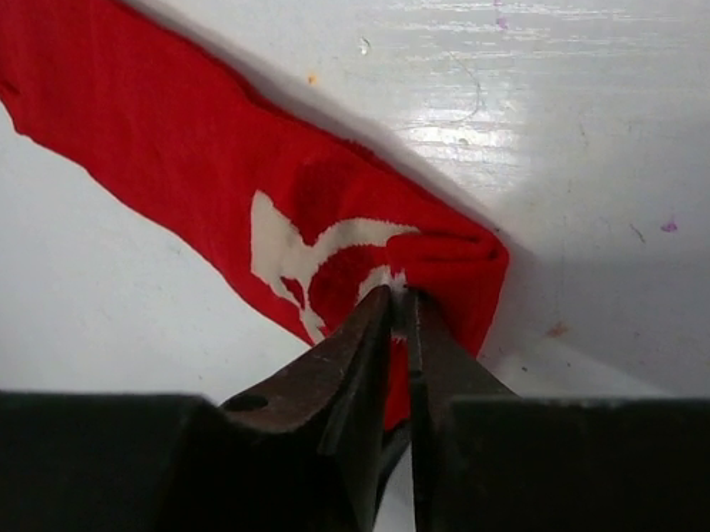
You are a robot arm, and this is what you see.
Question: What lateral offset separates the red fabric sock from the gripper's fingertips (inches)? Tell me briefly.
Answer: 1.2 inches to the left.

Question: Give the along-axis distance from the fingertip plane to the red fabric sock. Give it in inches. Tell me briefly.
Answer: Something like 1.0 inches.

